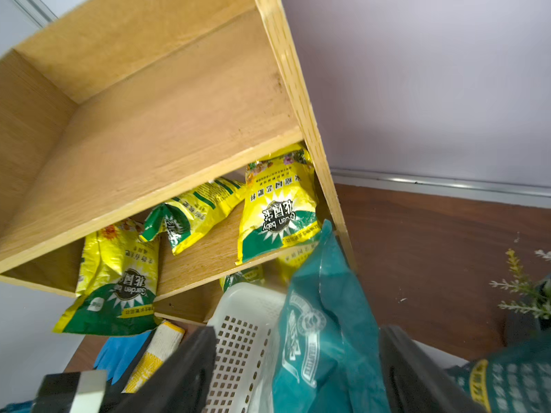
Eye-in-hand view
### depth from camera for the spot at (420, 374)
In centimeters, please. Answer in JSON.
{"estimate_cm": 6.3}

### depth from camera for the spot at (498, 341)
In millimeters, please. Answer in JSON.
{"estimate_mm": 299}

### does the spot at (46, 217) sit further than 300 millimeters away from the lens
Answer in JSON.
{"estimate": false}

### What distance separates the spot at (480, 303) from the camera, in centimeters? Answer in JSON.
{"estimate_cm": 32.6}

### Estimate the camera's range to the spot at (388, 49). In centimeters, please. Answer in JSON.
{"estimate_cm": 30.1}

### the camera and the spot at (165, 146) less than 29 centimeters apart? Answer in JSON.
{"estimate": true}

